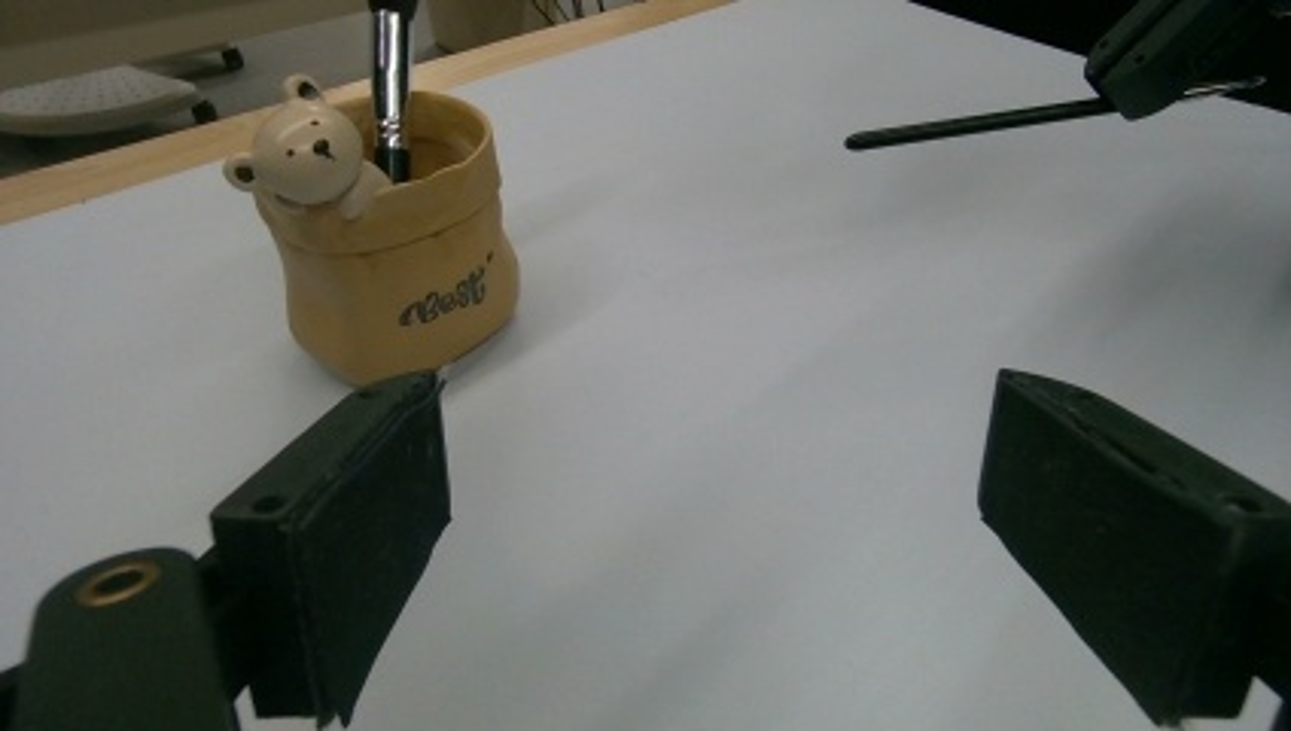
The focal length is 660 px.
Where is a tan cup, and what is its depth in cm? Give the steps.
Position in the image: (400, 275)
Edge pixels: (284, 269), (501, 209)
Apparent size = sqrt((501 - 284)^2 + (269 - 209)^2) = 225 px
True size ≈ 7.3 cm
Distance = focal length * true size / apparent size = 660 * 7.3 / 225 = 21.4 cm
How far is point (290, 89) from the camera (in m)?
0.17
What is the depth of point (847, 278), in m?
0.30
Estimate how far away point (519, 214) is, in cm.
32.3
